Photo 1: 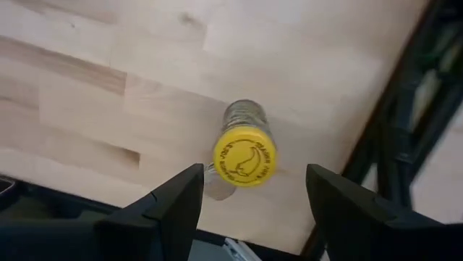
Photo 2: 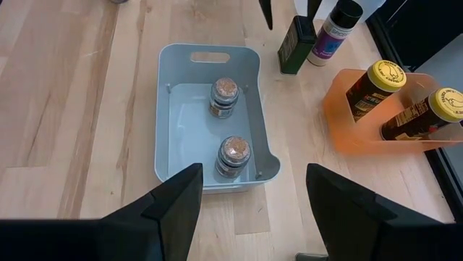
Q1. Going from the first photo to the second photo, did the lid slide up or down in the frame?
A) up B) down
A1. A

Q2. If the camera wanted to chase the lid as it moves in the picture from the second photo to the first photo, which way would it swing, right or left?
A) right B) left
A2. B

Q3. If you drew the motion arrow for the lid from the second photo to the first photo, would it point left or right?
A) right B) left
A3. B

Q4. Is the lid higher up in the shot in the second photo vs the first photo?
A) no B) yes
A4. B

